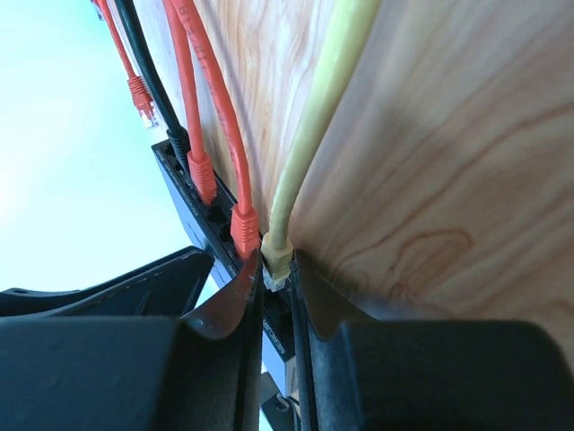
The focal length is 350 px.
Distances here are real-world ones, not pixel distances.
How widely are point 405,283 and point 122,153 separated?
0.466 metres

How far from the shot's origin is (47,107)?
1.182 feet

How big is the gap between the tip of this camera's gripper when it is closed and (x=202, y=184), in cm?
6.2

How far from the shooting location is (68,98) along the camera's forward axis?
14.40 inches

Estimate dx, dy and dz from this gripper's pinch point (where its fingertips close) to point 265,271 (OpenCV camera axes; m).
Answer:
(-0.006, 0.003, -0.006)

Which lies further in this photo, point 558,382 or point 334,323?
point 334,323

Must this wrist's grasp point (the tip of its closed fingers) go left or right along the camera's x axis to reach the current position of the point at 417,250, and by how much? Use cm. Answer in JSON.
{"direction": "right", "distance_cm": 3.1}

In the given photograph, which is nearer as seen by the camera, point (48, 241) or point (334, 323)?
point (334, 323)

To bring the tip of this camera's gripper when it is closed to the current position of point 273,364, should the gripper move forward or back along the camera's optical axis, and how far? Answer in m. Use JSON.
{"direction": "forward", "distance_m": 0.021}

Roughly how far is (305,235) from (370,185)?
0.055m

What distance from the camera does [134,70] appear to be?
302mm

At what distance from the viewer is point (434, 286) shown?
77mm

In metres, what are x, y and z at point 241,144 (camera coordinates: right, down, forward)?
(-0.015, -0.026, 0.129)

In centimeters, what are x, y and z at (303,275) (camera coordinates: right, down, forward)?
(0.7, 2.0, 11.2)

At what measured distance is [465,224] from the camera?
6.1 centimetres

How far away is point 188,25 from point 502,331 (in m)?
0.116

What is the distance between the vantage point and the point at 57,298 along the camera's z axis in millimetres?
207

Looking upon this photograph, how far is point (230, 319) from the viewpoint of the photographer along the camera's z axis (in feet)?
0.256

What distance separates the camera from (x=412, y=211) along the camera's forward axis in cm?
7.2

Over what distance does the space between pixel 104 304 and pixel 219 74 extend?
123mm

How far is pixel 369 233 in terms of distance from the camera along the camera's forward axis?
9.1 cm

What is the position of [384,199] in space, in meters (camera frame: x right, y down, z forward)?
(0.023, -0.003, 0.079)

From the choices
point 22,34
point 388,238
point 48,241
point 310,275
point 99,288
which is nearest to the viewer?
point 388,238

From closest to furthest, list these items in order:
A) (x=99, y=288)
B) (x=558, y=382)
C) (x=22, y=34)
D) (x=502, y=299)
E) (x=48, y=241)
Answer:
1. (x=558, y=382)
2. (x=502, y=299)
3. (x=99, y=288)
4. (x=22, y=34)
5. (x=48, y=241)

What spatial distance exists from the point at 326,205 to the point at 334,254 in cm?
2.0

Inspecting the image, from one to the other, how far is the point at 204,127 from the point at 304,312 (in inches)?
5.30

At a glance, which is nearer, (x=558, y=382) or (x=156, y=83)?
(x=558, y=382)
